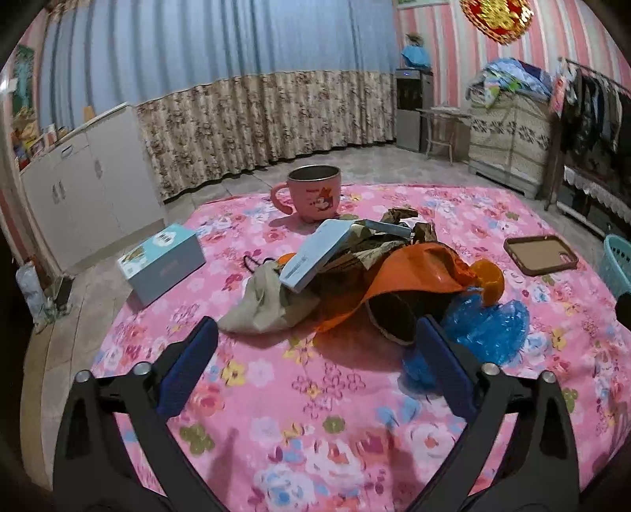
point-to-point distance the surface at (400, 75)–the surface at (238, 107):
186 centimeters
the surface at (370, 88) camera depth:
231 centimeters
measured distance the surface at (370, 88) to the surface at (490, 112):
142 centimeters
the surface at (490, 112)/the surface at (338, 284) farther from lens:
the surface at (490, 112)
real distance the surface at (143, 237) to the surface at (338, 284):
169 centimeters
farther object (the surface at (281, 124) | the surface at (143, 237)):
the surface at (281, 124)
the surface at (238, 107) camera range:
183 centimeters
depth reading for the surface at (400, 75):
214 centimeters
